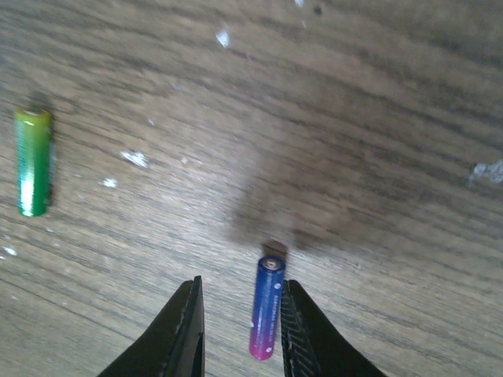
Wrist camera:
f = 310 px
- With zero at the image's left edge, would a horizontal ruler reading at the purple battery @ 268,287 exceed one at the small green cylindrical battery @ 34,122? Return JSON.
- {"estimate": "yes"}
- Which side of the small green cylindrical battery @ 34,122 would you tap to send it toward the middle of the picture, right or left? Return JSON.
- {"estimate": "left"}
